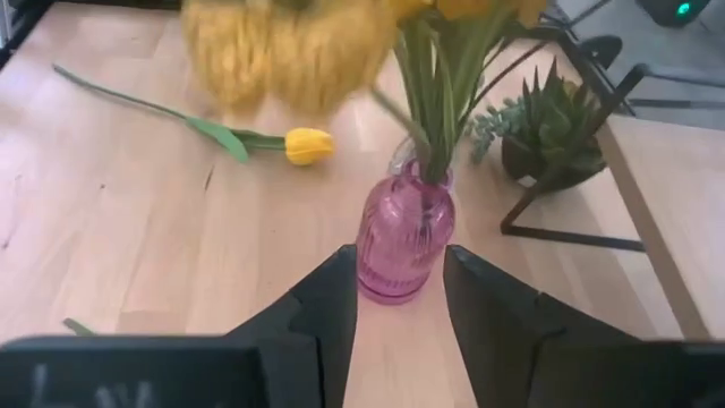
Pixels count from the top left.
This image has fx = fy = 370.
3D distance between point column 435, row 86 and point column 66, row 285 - 0.292 m
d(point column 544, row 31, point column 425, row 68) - 0.519 m
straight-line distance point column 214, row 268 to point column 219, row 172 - 0.097 m
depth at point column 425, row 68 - 0.160 m
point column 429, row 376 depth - 0.266 m
